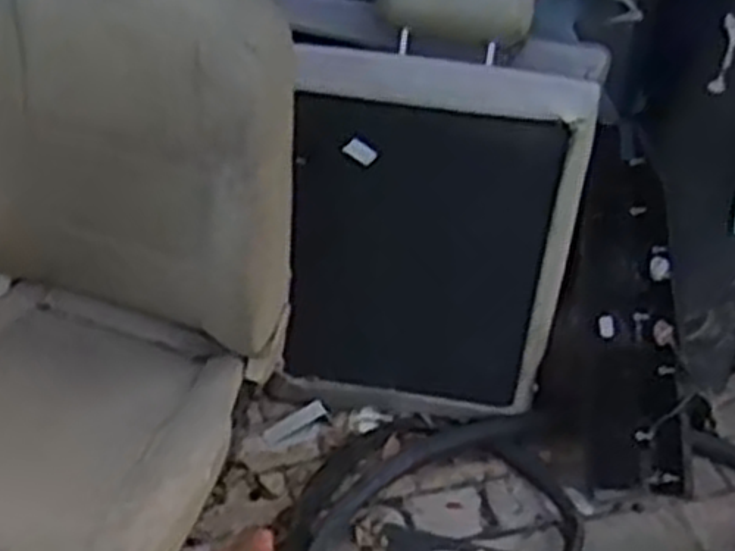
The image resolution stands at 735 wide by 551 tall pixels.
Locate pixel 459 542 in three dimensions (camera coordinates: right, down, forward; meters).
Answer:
(0.141, 0.418, 1.734)

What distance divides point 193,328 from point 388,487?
1.385 feet

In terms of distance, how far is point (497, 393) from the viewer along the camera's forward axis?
6.019 ft

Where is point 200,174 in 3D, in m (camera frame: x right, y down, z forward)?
(-0.225, -0.136, 1.444)

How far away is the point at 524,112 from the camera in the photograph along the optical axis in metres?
1.638

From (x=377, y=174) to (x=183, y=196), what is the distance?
0.360 m

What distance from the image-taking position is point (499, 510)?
1.770m

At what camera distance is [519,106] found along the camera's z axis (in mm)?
1638

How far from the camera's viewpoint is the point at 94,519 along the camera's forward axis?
1414 mm

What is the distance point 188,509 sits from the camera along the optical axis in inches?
56.48

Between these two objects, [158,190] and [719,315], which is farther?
[719,315]

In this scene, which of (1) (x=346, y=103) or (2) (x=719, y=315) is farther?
(2) (x=719, y=315)

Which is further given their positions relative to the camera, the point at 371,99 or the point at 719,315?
the point at 719,315

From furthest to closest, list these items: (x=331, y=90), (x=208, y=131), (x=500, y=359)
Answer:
1. (x=500, y=359)
2. (x=331, y=90)
3. (x=208, y=131)

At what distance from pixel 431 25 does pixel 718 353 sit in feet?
2.471

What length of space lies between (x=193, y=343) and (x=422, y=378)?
405mm

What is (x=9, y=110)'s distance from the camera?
149.7cm

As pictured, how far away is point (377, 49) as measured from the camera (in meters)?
1.670

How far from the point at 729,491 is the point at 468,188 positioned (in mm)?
649

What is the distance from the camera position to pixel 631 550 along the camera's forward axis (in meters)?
1.735

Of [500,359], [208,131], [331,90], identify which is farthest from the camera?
[500,359]

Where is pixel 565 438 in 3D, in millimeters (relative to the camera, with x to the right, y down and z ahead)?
(318, 266, 1822)

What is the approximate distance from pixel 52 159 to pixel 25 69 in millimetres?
135
